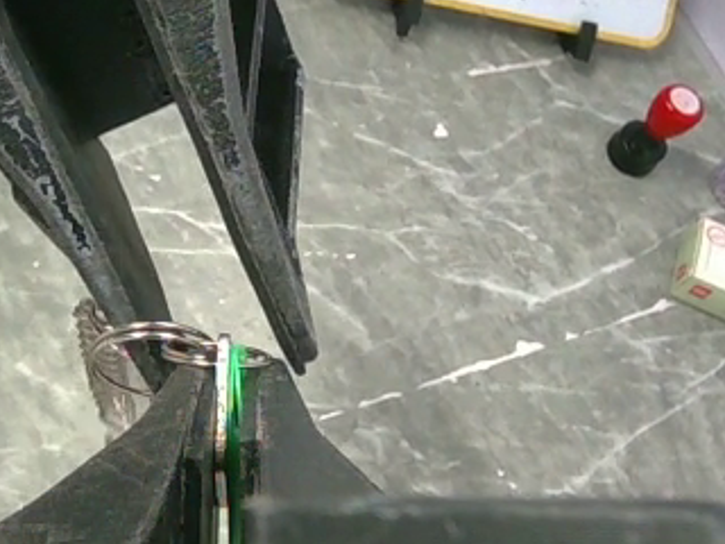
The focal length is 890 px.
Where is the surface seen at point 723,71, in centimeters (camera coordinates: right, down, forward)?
(31.6, -17.6, 81.1)

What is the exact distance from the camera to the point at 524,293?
2.118 feet

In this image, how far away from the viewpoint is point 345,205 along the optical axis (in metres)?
0.635

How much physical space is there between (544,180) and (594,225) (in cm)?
5.0

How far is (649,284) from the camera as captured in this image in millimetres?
680

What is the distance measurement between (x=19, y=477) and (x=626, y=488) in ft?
1.264

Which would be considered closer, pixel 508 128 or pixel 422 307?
pixel 422 307

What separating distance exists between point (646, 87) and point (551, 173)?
0.140 meters

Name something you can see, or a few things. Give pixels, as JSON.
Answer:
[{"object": "silvery keyring", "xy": [128, 338]}, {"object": "green key", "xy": [234, 406]}]

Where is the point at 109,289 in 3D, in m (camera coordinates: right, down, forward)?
(-0.044, 0.003, 0.152)

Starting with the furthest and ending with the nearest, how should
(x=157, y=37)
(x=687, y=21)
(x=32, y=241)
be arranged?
1. (x=687, y=21)
2. (x=32, y=241)
3. (x=157, y=37)

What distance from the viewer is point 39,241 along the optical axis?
55.9cm

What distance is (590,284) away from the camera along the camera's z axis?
0.665 m

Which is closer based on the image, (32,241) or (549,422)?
(32,241)

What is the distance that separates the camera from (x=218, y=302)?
0.576m

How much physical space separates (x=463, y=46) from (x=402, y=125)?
0.103 m

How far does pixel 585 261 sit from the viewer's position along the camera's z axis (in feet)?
2.207

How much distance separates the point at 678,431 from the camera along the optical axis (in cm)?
63.3
